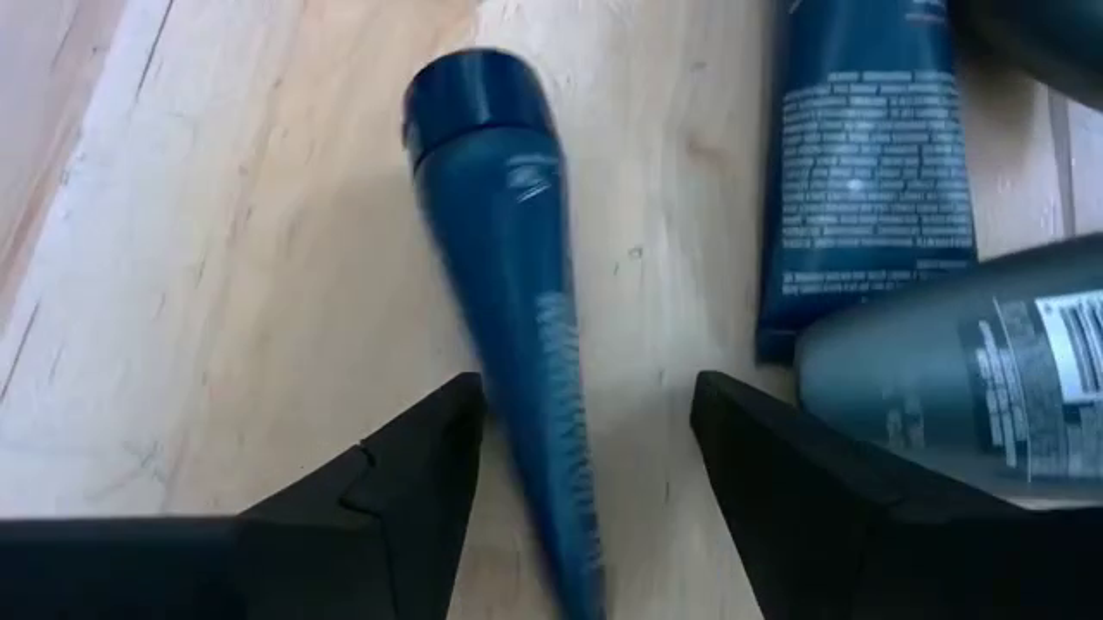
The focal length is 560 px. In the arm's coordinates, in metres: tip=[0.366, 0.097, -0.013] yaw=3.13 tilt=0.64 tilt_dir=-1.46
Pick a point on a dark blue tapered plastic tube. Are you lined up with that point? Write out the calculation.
Dark blue tapered plastic tube: at (517, 328)
Going straight down, the gripper lands at: (600, 401)
Error right in the image: about -0.012 m
Error up in the image: about 0.008 m
Image right, in the arm's axes = (cos(yaw), sin(yaw)) = (cos(3.13), sin(3.13)) = (-1.000, 0.012)
Image up, in the arm's axes = (-sin(yaw), cos(yaw)) = (-0.012, -1.000)
Move = error right * image right + error up * image up = -0.012 * (-1.000, 0.012) + 0.008 * (-0.012, -1.000) = (0.012, -0.008) m
Goal = tip + move = (0.366, 0.097) + (0.012, -0.008) = (0.378, 0.089) m
Distance to move = sqrt(0.012^2 + (-0.008)^2) = 0.014 m
Lined up (within 0.02 m)? 0.014 < 0.02, so yes
